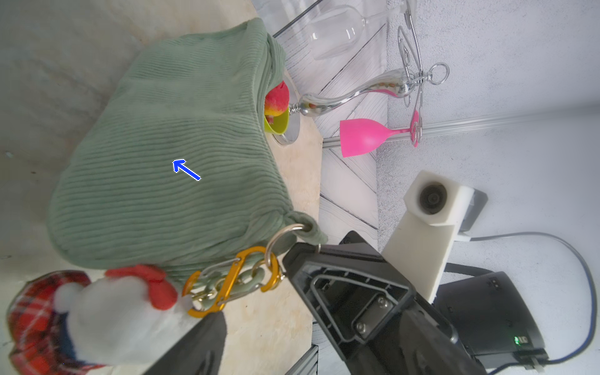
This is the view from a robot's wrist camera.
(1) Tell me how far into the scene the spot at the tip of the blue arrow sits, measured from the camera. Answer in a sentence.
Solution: From the lens, the spot at the tip of the blue arrow is about 0.139 metres away.
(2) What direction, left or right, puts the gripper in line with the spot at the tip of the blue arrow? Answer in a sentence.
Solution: With the gripper as reference, the spot at the tip of the blue arrow sits to the left.
